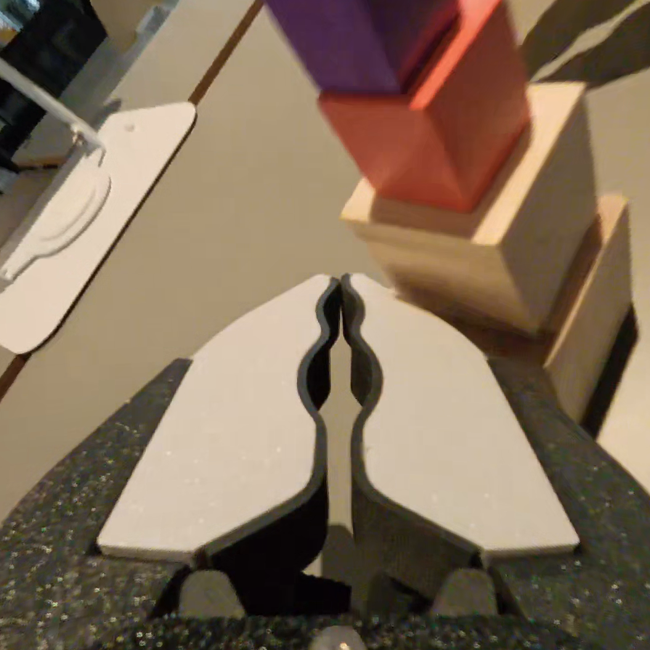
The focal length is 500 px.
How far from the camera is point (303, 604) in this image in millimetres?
164

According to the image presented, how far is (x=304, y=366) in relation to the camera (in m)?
0.10

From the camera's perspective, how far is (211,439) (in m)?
0.08

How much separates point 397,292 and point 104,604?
9.5 centimetres

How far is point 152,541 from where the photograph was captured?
66mm

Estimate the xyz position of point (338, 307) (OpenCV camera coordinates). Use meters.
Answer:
(0.004, -0.004, 0.122)

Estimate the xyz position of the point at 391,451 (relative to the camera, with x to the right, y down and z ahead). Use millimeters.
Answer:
(11, 20, 77)

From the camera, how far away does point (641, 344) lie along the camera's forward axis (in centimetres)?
14.9

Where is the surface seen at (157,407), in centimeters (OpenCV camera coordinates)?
(-2.9, 1.4, 8.7)

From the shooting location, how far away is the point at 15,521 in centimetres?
6.8

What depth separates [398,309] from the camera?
0.11m

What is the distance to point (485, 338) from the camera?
11.9 centimetres

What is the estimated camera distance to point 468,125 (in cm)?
8.2
